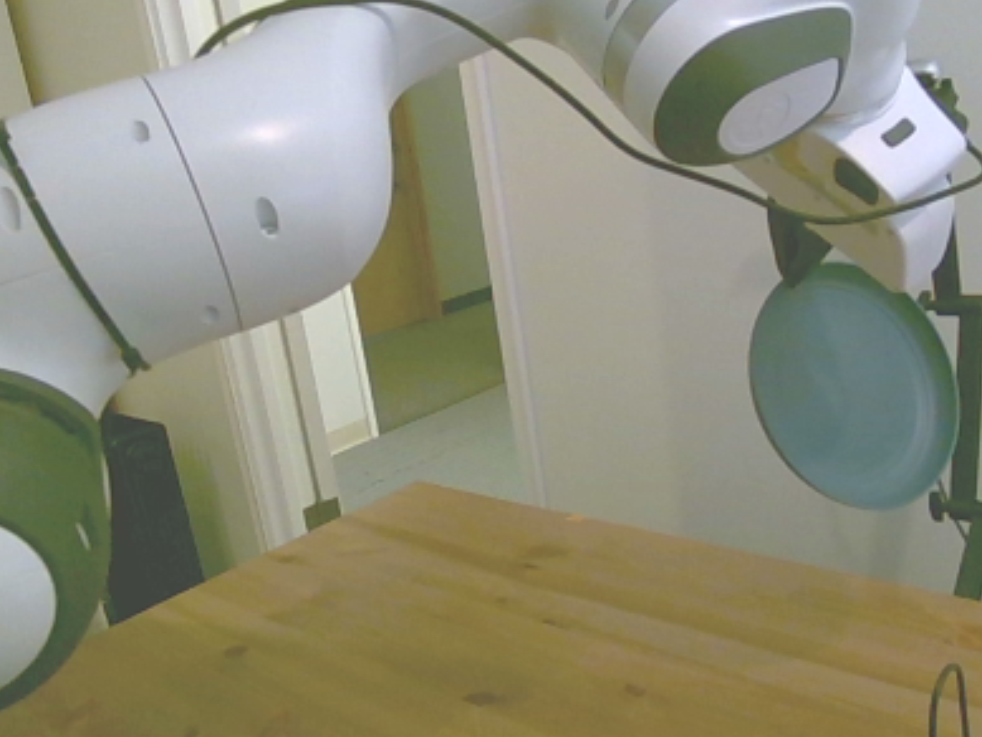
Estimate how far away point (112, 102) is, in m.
0.369
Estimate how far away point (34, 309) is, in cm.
35.3
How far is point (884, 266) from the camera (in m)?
0.616
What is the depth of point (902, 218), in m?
0.567
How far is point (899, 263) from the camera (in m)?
0.595
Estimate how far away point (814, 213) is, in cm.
64.4
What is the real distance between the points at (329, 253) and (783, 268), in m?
0.429
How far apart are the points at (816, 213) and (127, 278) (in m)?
0.433
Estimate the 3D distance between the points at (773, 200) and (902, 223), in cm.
13.6
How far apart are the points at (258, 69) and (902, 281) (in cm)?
39.9
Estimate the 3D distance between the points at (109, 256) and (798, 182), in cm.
42.9
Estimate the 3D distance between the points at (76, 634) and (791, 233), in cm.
51.9
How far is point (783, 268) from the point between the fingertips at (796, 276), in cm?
2.1
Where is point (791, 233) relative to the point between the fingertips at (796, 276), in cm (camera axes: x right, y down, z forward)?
-1.7, -2.5, -5.7
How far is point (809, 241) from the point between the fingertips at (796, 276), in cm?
7.2
